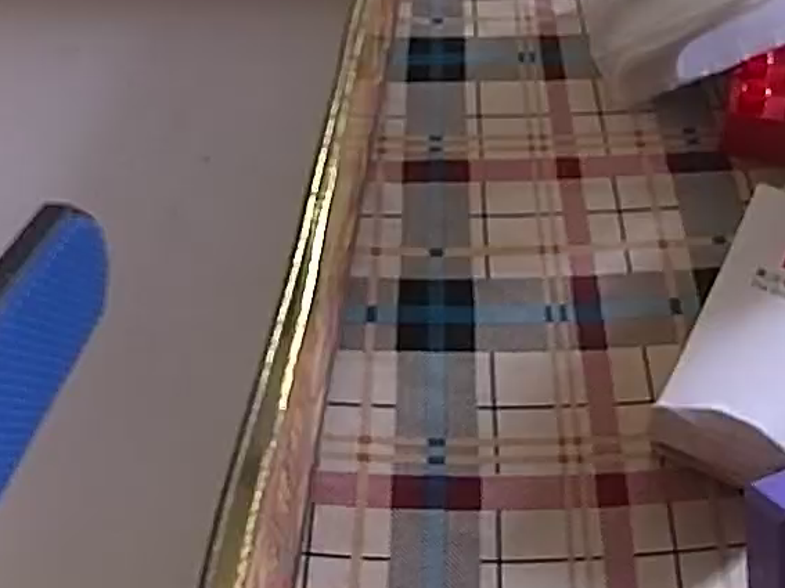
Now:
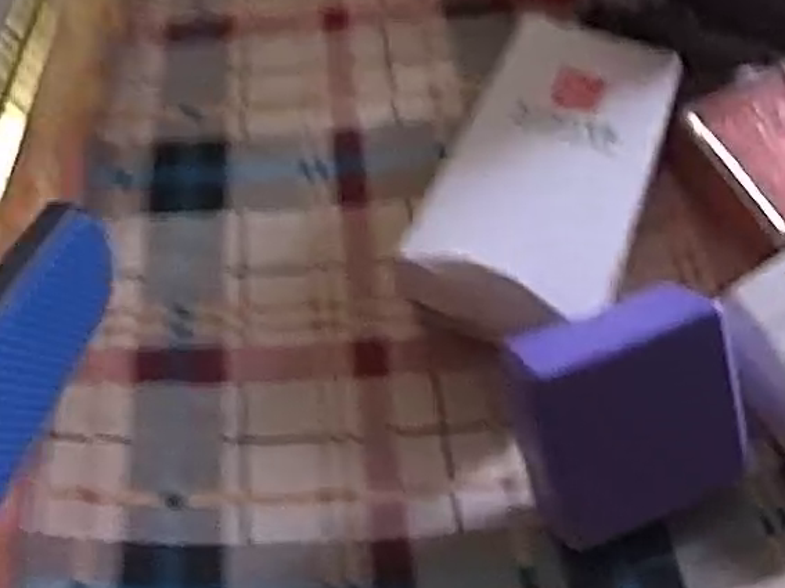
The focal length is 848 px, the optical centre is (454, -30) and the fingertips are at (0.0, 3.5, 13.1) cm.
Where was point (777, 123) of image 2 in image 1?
out of view
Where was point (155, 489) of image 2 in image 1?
out of view
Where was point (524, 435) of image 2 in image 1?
[759, 560]
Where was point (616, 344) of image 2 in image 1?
out of view
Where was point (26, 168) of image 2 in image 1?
[313, 316]
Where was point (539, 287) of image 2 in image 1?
[779, 436]
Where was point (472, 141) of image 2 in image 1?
[717, 302]
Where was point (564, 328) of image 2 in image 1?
out of view
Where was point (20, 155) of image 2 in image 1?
[311, 307]
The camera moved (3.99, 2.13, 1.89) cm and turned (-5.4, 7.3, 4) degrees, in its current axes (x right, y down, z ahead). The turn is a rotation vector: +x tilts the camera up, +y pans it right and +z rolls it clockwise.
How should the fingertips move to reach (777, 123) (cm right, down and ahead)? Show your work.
Same point in image 1: out of view, so can't triangulate
Depth: about 19.3 cm
Right of the camera: about 7.8 cm
Down from the camera: about 3.7 cm
Offset = (right, down, depth) - fingertips = (7.8, 3.7, 19.3) - (0.0, 3.5, 13.1) = (7.8, 0.2, 6.2) cm
Between the fingers? no
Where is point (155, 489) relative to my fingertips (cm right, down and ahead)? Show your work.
Same point in image 1: out of view, so can't triangulate
Depth: about 13.5 cm
Right of the camera: about -5.8 cm
Down from the camera: about 10.1 cm
Offset = (right, down, depth) - fingertips = (-5.8, 10.1, 13.5) - (0.0, 3.5, 13.1) = (-5.8, 6.6, 0.4) cm
Between the fingers? no
